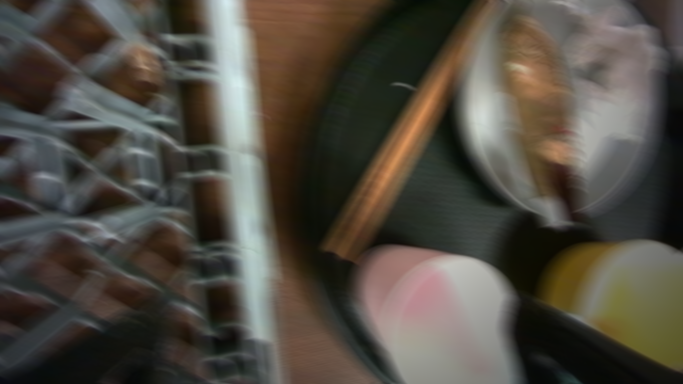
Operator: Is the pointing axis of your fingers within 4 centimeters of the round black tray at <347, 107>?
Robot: yes
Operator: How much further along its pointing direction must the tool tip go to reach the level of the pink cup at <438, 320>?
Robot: 8.3 centimeters
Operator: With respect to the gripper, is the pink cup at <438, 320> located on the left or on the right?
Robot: right
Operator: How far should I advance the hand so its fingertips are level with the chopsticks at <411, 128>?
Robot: 18.2 centimeters
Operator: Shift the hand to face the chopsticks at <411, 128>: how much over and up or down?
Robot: 5.1 centimeters to the right, 0.2 centimeters up
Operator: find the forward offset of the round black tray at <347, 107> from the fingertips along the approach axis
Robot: 18.1 centimeters
